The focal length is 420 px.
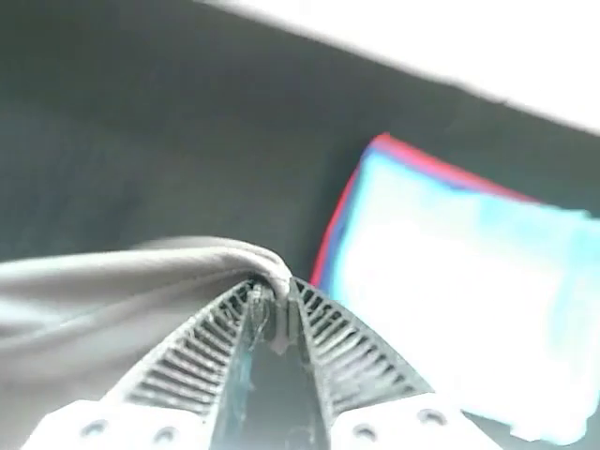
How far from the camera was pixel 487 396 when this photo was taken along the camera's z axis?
0.25 metres

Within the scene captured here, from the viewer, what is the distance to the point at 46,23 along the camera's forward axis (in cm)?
35.2

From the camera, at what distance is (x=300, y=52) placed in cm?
37.8

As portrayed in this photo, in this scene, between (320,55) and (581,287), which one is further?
(320,55)

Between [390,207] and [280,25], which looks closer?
[390,207]

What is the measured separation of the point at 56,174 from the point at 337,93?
0.23 m

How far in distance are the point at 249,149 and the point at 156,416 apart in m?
0.28

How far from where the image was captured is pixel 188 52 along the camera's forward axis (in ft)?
1.19

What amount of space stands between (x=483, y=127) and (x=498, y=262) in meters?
0.15

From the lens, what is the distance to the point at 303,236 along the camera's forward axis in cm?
31.8

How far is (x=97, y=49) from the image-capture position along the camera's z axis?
351 millimetres

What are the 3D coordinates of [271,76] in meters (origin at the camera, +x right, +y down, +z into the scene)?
(-0.021, -0.122, 0.365)

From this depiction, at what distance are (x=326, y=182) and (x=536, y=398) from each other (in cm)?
20.0

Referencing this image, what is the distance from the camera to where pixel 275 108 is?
0.35 m

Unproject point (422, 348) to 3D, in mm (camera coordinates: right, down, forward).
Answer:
(74, 75, 250)

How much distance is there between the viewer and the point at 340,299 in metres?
0.25

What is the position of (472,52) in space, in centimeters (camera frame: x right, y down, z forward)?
(16.0, -15.0, 38.7)

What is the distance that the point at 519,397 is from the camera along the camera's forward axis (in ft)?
0.85

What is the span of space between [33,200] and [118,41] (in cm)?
15.1

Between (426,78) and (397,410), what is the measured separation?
36.5 cm

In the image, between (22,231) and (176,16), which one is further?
(176,16)
